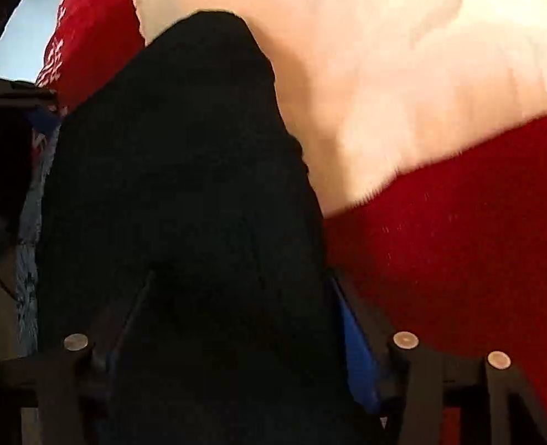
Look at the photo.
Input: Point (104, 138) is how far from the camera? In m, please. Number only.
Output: 0.139
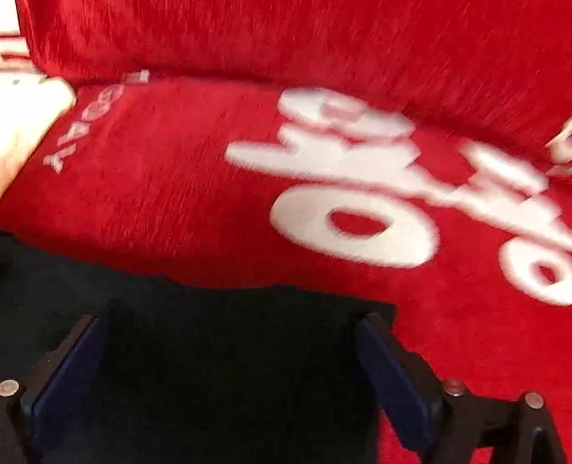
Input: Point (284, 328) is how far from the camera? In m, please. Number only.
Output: 0.124
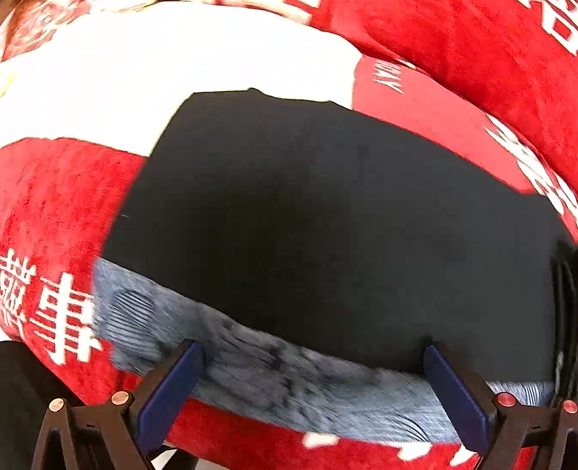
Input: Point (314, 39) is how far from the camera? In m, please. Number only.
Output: 0.295
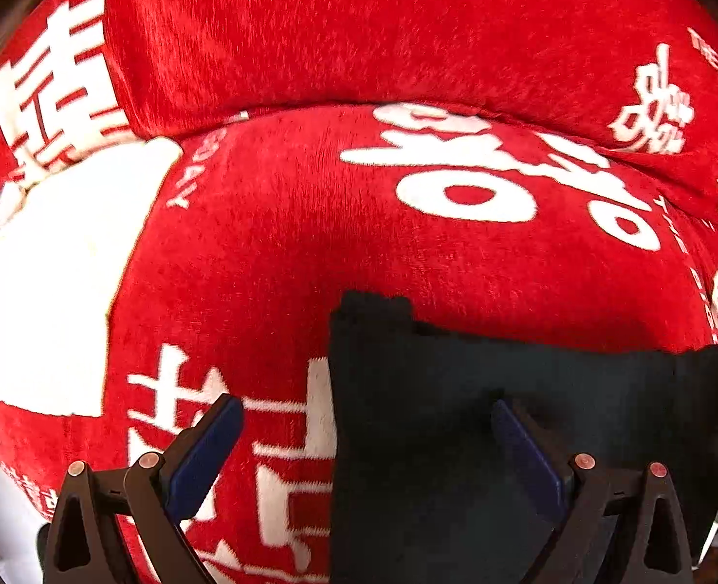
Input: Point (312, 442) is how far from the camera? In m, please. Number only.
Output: 0.148
